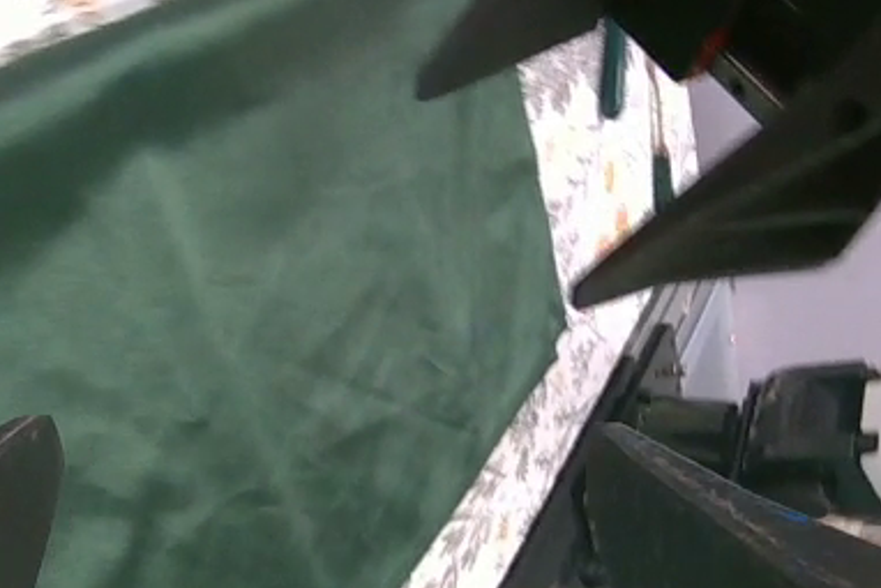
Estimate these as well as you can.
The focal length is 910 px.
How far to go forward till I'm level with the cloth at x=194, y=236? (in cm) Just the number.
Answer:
10.8
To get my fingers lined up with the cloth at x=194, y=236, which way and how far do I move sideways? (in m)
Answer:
0.038 to the left
